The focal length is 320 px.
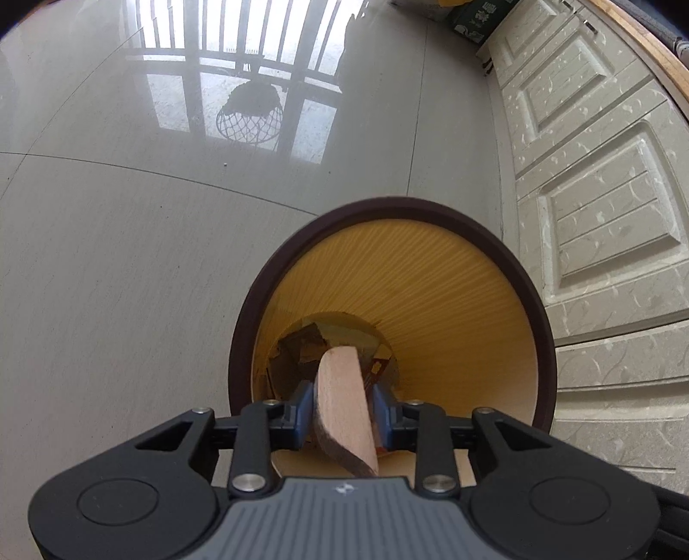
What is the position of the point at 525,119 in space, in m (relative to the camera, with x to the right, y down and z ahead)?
(0.399, -0.426, 0.527)

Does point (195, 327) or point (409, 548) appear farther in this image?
point (195, 327)

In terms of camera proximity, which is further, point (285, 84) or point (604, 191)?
point (285, 84)

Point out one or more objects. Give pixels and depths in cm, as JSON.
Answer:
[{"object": "tan strip", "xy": [342, 396], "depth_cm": 13.5}, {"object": "bin", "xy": [523, 280], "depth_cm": 23.3}]

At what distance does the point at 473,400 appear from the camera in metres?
0.303

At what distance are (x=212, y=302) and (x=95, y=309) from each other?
18.6 centimetres

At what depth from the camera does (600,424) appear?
0.874 feet

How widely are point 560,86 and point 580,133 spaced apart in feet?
0.520

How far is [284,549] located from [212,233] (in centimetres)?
46.3

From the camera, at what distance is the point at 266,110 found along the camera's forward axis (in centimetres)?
50.9

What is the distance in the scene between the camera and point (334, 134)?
53.5 cm

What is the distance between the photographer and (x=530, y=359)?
0.795 feet

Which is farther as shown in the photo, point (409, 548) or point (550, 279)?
point (550, 279)

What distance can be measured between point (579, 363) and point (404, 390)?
0.245 m

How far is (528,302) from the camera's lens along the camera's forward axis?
23.7cm

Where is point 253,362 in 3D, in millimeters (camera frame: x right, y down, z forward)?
(-50, 27, 171)

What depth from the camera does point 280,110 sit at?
0.517 m

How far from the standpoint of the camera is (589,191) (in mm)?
349
